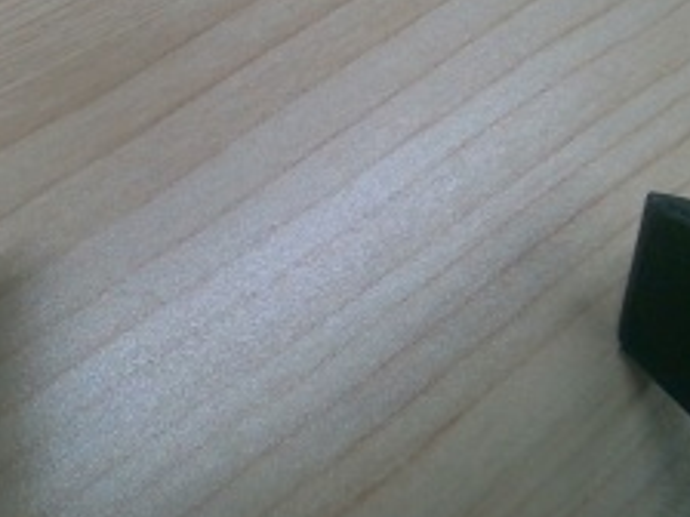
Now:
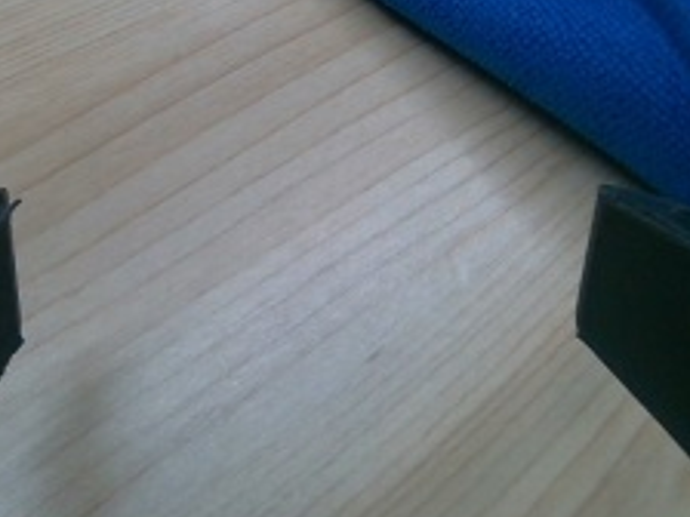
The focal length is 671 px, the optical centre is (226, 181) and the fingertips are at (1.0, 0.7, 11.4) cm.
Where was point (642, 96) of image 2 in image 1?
out of view
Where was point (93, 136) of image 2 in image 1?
[202, 72]
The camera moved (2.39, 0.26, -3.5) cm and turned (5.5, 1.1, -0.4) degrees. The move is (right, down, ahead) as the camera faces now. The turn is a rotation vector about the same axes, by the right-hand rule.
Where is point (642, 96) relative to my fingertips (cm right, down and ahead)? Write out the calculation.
Same point in image 1: out of view, so can't triangulate
Depth by eye ≈ 13.3 cm
Right of the camera = (x − centre x) × depth ÷ focal length = (642 − 226) × 13.3 ÷ 671 = 8.2 cm
Down from the camera = (y − centre y) × depth ÷ focal length = (96 − 181) × 13.3 ÷ 671 = -1.7 cm
Offset = (right, down, depth) − fingertips = (8.2, -1.7, 13.3) − (1.0, 0.7, 11.4) = (7.2, -2.4, 1.9) cm
Would the fingertips close on that exact spot? no
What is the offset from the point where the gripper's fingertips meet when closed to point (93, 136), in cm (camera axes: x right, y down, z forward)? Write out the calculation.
Same point in image 1: (202, 72)
Lens distortion: small
Corrected for the turn = (202, 72) rotated by (-5.5, -1.1, 0.4) degrees = (190, 137)
Shift in x = 190 − 93 = 97 px
Pixels from centre = 190 − 226 = -36 px
Depth = (focal length × move right − pixels from centre × move ahead) ÷ shift = (671 × 2.39 − (-36) × (-3.5)) ÷ 97 = (1603.69 − 126) ÷ 97 = 1477.69 ÷ 97 = 15.2 cm
Right of the camera = (x − centre x) × depth ÷ focal length = (93 − 226) × 15.2 ÷ 671 = -3.0 cm
Down from the camera = (y − centre y) × depth ÷ focal length = (136 − 181) × 15.2 ÷ 671 = -1.0 cm
Offset = (right, down, depth) − fingertips = (-3.0, -1.0, 15.2) − (1.0, 0.7, 11.4) = (-4.0, -1.7, 3.8) cm
Would the fingertips close on that exact spot? no
